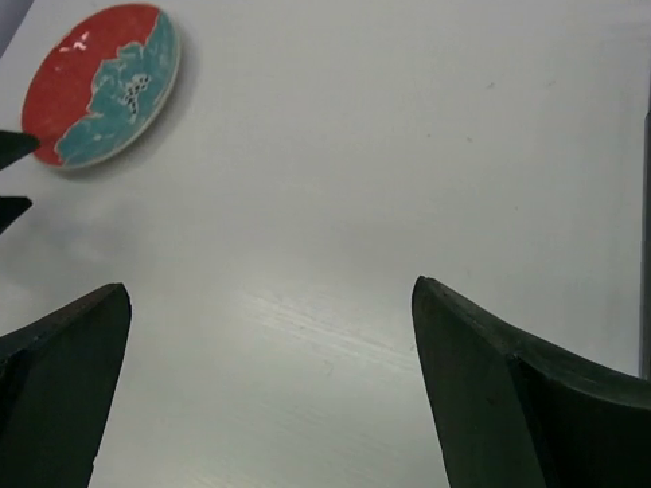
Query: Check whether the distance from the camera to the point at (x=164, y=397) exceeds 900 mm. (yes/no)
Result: No
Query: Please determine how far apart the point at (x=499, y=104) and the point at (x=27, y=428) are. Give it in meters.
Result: 0.401 m
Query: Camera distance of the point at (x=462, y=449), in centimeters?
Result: 11.2 cm
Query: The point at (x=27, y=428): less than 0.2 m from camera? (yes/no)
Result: Yes
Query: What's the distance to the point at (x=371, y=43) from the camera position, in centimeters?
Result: 47.8 cm
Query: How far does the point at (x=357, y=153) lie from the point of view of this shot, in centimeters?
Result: 44.4 cm
